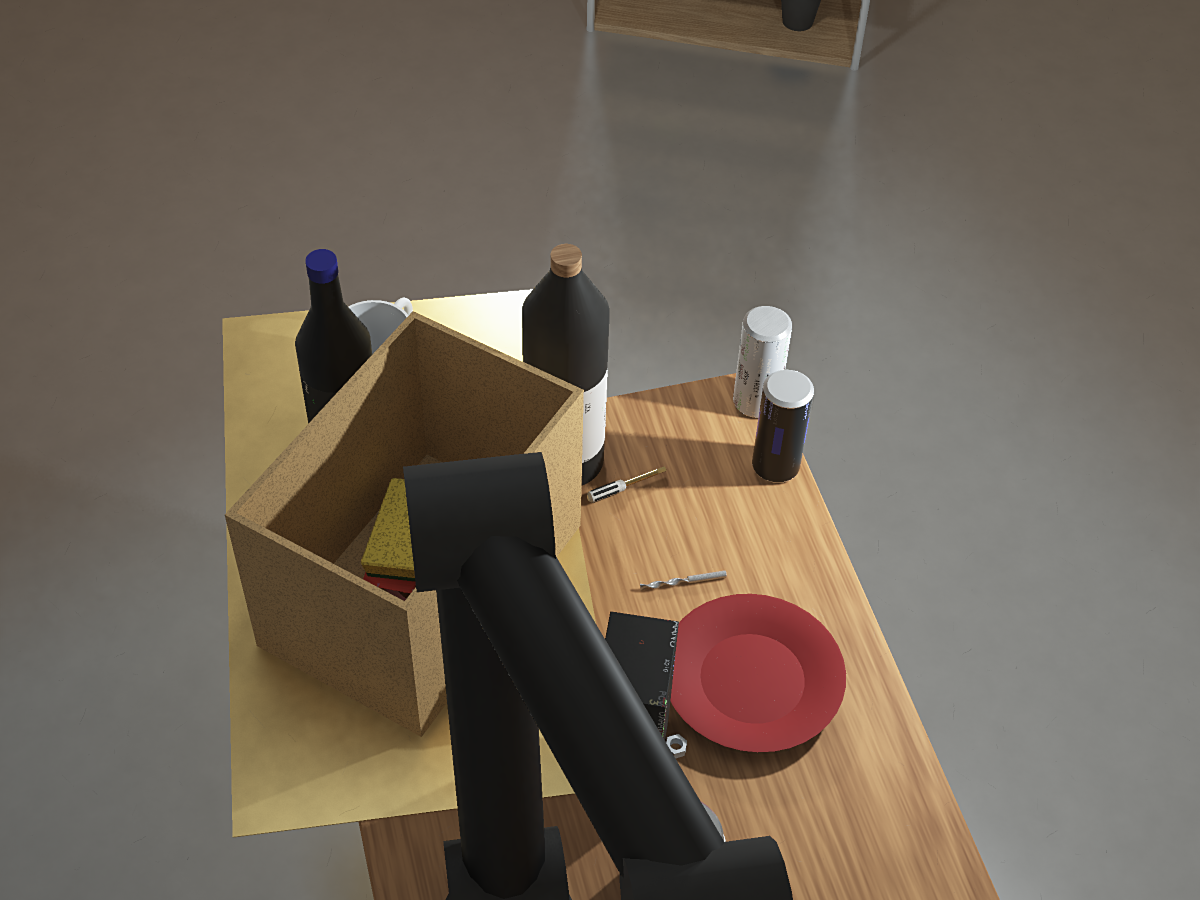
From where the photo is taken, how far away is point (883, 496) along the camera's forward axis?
8.853 feet

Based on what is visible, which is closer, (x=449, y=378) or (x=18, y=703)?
(x=449, y=378)

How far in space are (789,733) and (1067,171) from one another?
73.47 inches

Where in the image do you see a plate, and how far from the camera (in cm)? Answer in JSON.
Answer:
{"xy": [756, 673], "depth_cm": 170.8}

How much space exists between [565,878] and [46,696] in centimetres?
127.0

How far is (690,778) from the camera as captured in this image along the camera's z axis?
5.370 feet

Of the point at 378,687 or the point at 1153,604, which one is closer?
the point at 378,687

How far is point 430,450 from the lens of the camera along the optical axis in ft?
6.12

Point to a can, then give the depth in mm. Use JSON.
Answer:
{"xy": [760, 355], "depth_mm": 1840}

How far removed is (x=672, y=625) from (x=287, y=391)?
61.4 cm

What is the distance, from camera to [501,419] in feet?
5.74

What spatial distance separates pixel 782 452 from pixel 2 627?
129.9cm

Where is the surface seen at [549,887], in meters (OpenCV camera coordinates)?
(-0.042, 0.363, 1.417)

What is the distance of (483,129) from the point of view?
10.601 ft

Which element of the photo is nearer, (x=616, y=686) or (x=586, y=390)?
(x=616, y=686)

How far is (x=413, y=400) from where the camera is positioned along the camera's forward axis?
70.27 inches

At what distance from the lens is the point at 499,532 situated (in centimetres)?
117.7

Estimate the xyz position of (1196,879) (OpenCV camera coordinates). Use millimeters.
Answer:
(804, 579, 2299)

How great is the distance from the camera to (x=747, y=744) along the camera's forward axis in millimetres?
1643
